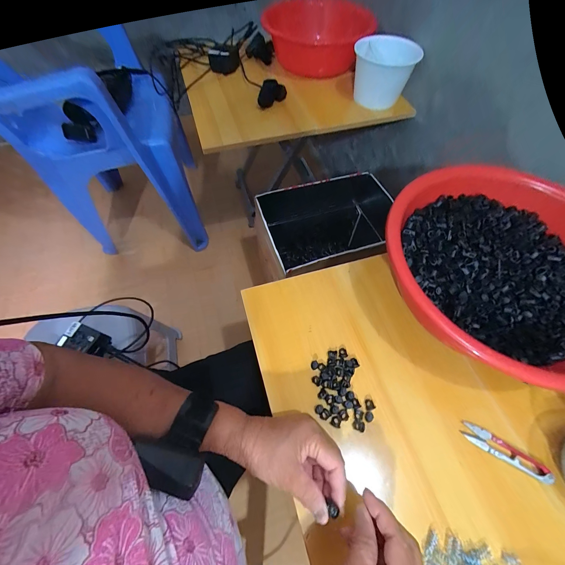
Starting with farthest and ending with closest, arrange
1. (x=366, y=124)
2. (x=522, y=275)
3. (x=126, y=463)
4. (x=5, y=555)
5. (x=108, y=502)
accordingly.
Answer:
1. (x=366, y=124)
2. (x=522, y=275)
3. (x=126, y=463)
4. (x=108, y=502)
5. (x=5, y=555)

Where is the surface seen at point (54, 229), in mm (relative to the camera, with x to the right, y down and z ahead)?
(-931, -215, 1084)

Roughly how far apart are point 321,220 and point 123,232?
2.688ft

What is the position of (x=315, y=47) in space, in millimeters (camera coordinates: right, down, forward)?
(93, -673, 758)

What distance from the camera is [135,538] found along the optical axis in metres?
0.179

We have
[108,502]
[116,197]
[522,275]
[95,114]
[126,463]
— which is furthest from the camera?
[116,197]

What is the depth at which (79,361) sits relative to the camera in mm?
276

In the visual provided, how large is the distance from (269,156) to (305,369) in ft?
2.875

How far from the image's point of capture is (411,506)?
0.311 meters

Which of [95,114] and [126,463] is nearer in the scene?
[126,463]

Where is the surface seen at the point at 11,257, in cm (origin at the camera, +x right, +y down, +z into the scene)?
(-113.6, -10.4, 111.2)

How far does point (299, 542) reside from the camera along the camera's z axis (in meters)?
0.628

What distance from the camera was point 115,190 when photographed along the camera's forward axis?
1016 millimetres

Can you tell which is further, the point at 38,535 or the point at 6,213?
the point at 6,213

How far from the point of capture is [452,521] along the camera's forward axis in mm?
306

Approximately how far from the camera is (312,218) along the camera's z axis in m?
0.922

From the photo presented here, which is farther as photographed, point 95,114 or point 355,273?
point 95,114

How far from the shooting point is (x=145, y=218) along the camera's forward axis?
1.051 meters

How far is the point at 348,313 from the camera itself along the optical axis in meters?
0.434

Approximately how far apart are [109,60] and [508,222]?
1086 mm

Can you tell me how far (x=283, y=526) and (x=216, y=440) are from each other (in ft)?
1.879

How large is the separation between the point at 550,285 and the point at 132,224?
1.245 metres

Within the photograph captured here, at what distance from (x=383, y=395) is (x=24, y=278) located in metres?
1.461
